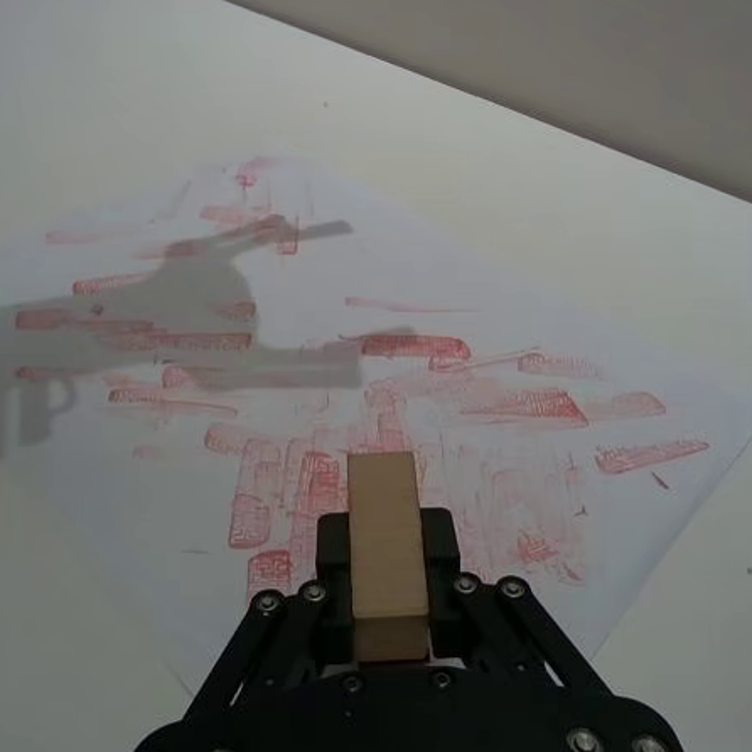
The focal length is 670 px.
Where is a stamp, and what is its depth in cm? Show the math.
Pixel: (385, 506)
Opposite edges: (349, 559), (423, 556)
Span in pixels = sqrt((423 - 349)^2 + (559 - 556)^2) = 74 px
Physical span: about 1.7 cm
Distance = focal length * physical span / span in pixels = 670 * 1.7 / 74 = 15.4 cm
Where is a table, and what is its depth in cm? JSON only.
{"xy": [34, 95], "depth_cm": 41.2}
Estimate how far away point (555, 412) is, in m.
0.232
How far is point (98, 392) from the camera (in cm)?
23.2
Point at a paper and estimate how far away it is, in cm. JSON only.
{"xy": [385, 262], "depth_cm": 29.5}
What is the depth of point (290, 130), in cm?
38.6
